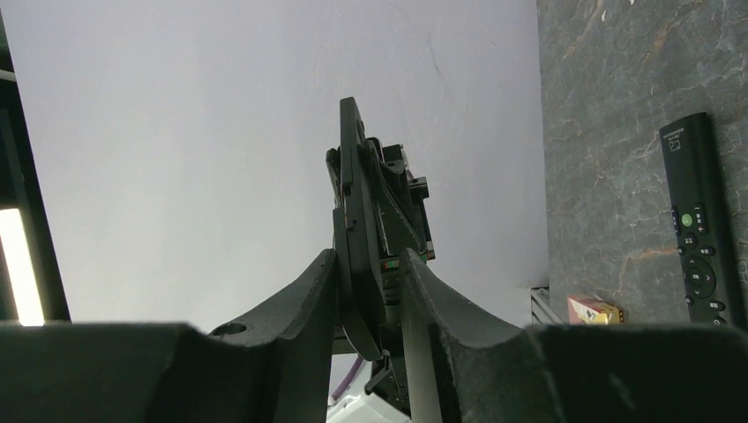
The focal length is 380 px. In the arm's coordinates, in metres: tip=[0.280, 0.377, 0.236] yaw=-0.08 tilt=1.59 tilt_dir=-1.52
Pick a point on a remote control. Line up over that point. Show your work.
Remote control: pixel (686, 136)
Going straight down, the gripper lands at: (368, 255)
Gap right in the picture ≈ 0.085 m
Gap up in the picture ≈ -0.118 m (measured parallel to the ground, though from here the point appears above the landing spot)
Picture right, in the arm's axes = (cos(yaw), sin(yaw)) = (cos(-0.08), sin(-0.08)) = (0.997, -0.080)
Picture up, in the arm's axes = (-sin(yaw), cos(yaw)) = (0.080, 0.997)
Move = gap right × picture right + gap up × picture up = 0.085 × (0.997, -0.080) + (-0.118) × (0.080, 0.997) = (0.075, -0.124) m
Target = tip + move = (0.280, 0.377) + (0.075, -0.124) = (0.355, 0.253) m
Length of the move = √(0.075² + (-0.124)²) = 0.145 m
Lined up before moving (within 0.02 m)? 0.145 ≥ 0.02, so no
